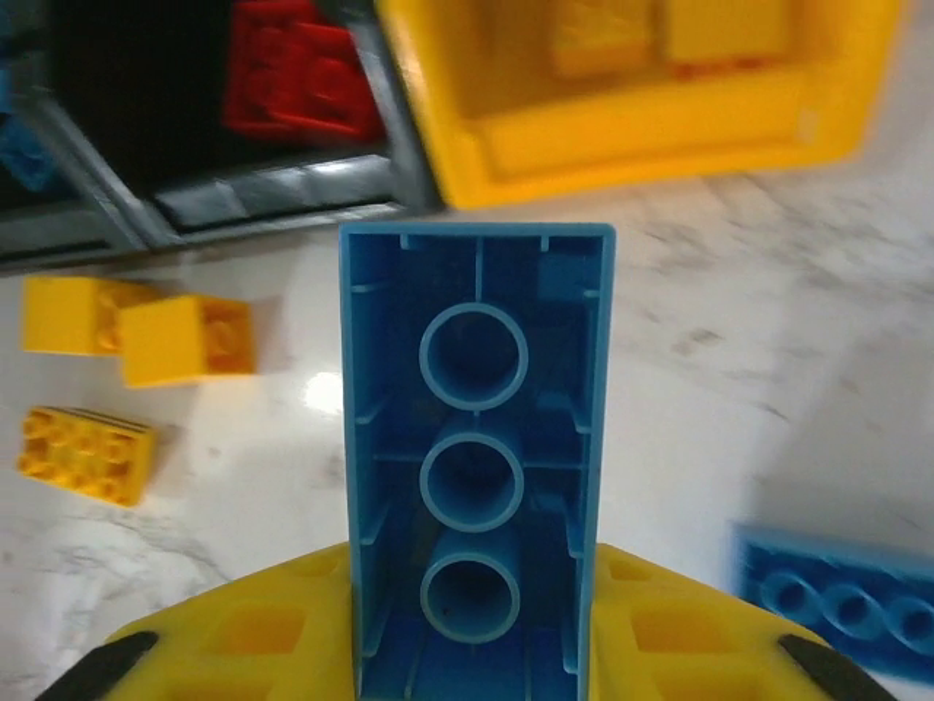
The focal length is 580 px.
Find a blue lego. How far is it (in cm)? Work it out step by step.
Pixel: (469, 387)
Opposite edges: (348, 461), (599, 461)
Size in the image = 599 - 348 = 251 px
Physical size ≈ 3.2 cm
Depth = focal length · physical size / size in the image = 580 · 3.2 / 251 = 7.4 cm
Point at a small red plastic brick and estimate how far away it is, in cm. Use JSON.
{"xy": [323, 95], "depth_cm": 18.9}
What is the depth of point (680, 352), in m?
0.197
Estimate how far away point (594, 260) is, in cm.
7.3
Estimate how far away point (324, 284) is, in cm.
23.6
